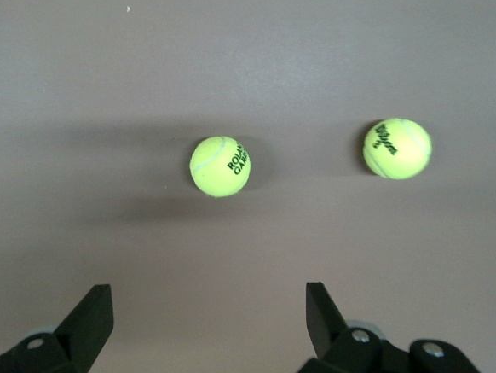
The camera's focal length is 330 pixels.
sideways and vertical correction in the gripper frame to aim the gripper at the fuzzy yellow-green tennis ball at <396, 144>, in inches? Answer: 7.3 right; 2.5 up
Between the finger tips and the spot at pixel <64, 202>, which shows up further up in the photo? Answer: the spot at pixel <64, 202>
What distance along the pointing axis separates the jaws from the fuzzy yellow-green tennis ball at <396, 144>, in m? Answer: 0.187
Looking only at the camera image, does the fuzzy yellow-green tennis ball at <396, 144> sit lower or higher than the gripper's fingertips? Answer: higher
